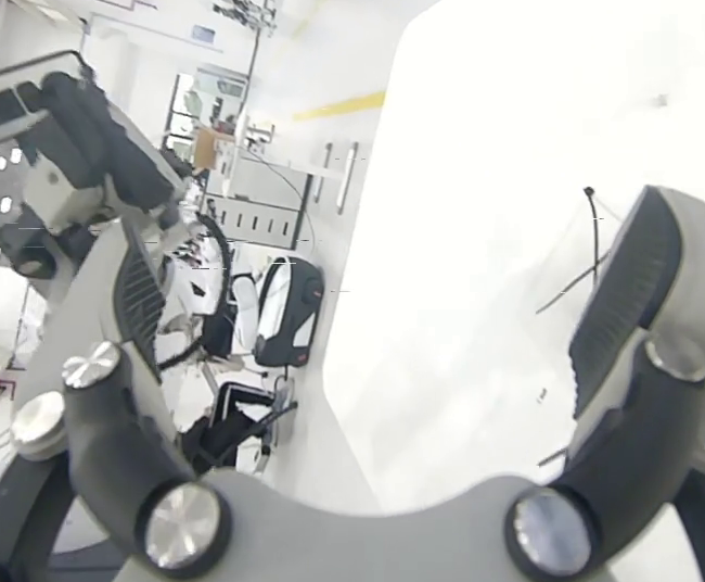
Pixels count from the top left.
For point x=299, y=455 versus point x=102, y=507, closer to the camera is point x=102, y=507.
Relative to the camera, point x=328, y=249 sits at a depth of 3.21 m.
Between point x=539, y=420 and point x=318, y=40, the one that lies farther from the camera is point x=318, y=40.
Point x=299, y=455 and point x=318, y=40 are 3.64 m apart.
